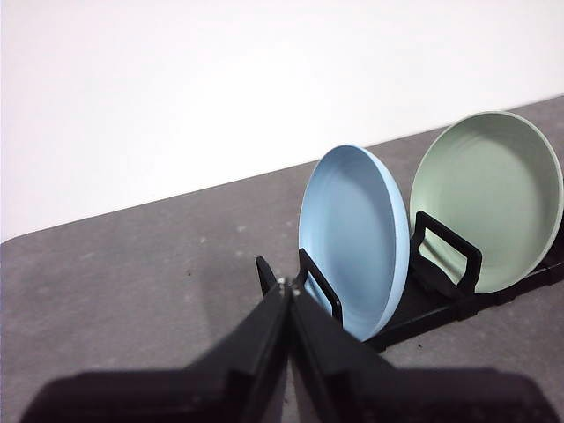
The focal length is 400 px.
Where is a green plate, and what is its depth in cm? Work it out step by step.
Pixel: (488, 178)
Opposite edges: (436, 139), (546, 251)
Apparent size = sqrt((546 - 436)^2 + (251 - 139)^2) = 157 px
True size ≈ 17.7 cm
Distance from the camera = focal length * true size / apparent size = 400 * 17.7 / 157 = 45.1 cm
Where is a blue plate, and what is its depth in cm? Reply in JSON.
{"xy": [353, 218], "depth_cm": 42.3}
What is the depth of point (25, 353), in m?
0.47
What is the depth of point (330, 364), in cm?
7.9
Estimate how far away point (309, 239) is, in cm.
48.5
